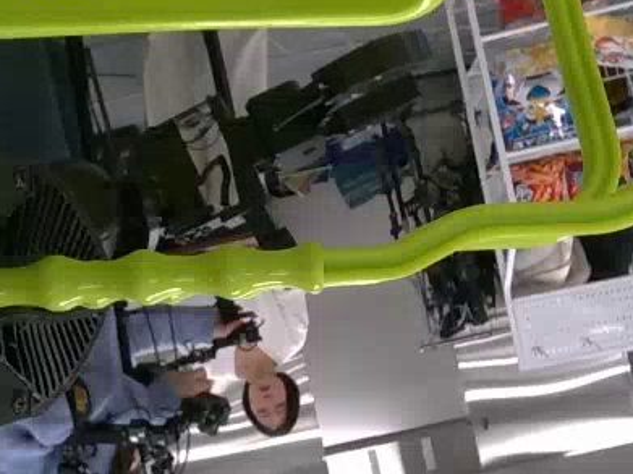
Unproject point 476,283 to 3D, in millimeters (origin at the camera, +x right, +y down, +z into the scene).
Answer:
(827, 247, 3311)

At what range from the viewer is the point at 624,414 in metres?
3.738

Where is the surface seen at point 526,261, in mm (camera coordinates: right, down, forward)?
(1084, 129, 3314)

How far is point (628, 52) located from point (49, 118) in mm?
1266

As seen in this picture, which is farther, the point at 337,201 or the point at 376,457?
the point at 337,201

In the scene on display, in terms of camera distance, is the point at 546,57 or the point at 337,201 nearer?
the point at 546,57

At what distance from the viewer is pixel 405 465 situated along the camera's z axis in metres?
3.745

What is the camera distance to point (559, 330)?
1663mm

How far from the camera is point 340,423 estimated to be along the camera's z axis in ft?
13.144

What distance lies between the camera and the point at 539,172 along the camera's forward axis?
1619mm

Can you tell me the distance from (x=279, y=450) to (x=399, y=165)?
6.076 feet

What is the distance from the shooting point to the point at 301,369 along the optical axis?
4003 millimetres

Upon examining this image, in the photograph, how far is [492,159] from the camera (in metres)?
1.659

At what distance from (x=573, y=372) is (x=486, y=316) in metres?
0.845

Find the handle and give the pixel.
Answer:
(395, 256)

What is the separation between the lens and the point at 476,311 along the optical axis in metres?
3.282

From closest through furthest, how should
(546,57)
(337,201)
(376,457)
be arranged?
(546,57), (376,457), (337,201)

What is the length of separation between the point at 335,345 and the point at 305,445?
659 mm
